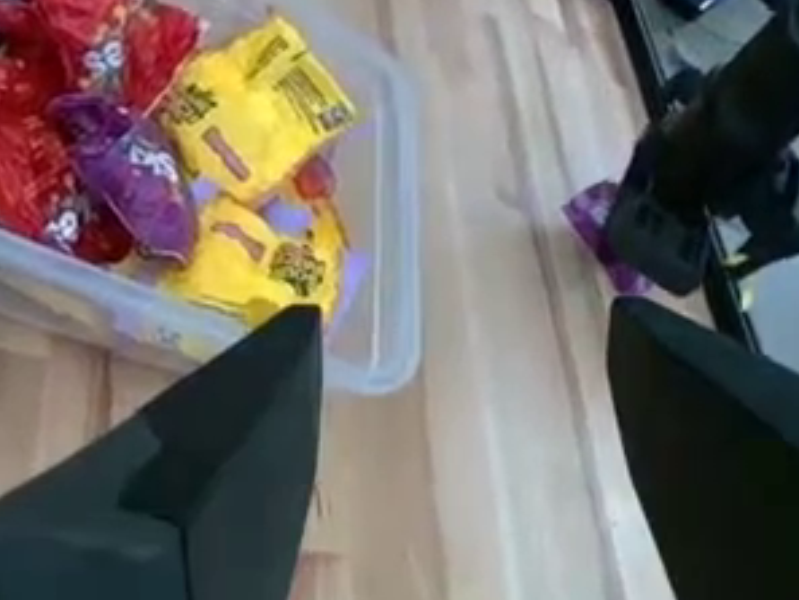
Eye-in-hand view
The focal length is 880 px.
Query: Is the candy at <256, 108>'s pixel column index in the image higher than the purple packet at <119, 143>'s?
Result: yes
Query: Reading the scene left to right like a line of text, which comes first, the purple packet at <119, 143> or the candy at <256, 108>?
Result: the purple packet
